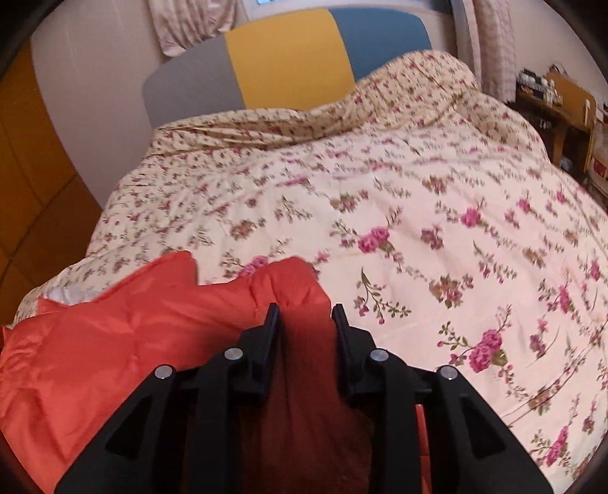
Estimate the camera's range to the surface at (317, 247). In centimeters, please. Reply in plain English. Maybe 18.5 centimeters.
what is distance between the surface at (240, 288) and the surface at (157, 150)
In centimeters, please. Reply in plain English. Estimated: 81.1 centimeters.
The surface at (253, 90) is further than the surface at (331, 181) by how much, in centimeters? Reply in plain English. 37.2 centimeters farther.
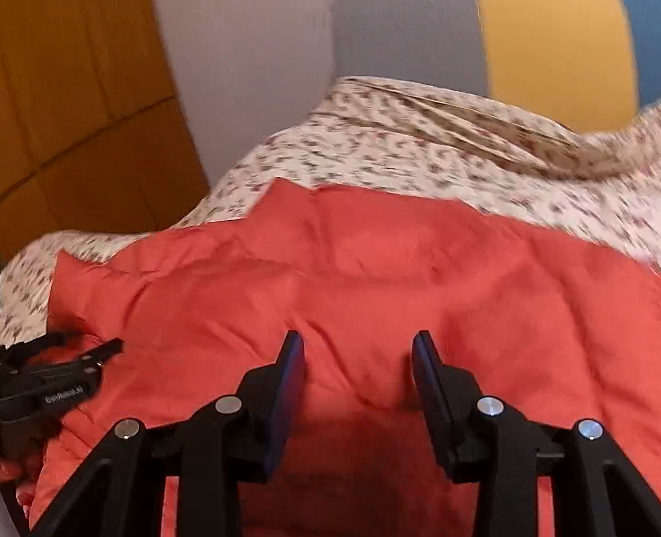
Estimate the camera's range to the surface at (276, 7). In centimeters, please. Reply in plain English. Maybe 98.5 centimeters.
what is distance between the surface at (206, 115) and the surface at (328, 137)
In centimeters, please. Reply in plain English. Estimated: 103.0 centimeters.
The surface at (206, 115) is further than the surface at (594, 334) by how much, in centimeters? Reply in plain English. 128.0 centimeters farther.
